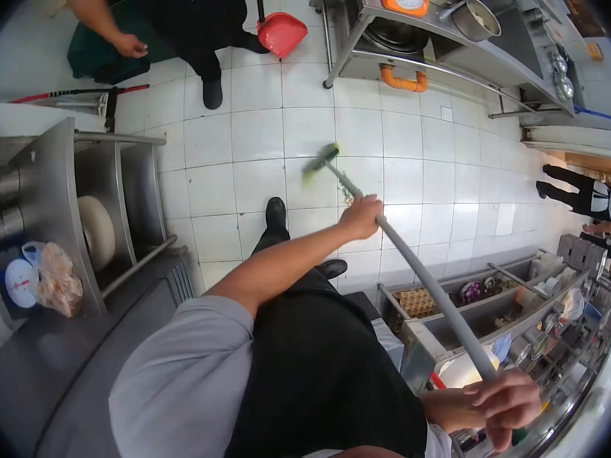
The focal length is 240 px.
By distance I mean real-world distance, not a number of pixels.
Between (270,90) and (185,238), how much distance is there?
1.074m

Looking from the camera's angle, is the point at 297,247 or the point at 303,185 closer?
the point at 297,247

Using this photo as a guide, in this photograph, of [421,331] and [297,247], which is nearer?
[297,247]

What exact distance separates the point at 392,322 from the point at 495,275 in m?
1.264

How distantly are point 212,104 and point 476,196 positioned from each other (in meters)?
2.016

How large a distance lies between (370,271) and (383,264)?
116mm

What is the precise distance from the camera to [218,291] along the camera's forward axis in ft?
1.255

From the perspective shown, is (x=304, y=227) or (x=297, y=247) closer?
(x=297, y=247)

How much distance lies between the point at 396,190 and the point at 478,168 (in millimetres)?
851

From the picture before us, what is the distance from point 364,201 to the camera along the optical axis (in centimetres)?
61.9

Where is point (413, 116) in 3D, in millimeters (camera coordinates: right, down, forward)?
(724, -755, 1325)

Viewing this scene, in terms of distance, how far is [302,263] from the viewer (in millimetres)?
440

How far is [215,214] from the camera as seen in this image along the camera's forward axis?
137.4 cm

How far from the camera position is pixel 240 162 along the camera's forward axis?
4.316 ft

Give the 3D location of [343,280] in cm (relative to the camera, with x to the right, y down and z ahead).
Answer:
(26.0, 34.6, 156.0)

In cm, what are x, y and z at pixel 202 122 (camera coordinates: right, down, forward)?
(-60.9, -63.5, 120.7)

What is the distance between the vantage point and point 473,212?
1560 mm

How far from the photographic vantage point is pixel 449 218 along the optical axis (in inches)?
61.32

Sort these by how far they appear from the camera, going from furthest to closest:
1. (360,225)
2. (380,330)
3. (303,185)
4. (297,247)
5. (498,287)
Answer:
1. (498,287)
2. (303,185)
3. (380,330)
4. (360,225)
5. (297,247)

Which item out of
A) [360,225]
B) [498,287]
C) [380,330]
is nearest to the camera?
[360,225]

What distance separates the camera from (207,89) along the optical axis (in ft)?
3.733

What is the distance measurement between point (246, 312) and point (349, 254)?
1280 mm

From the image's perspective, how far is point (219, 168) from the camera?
1314 mm
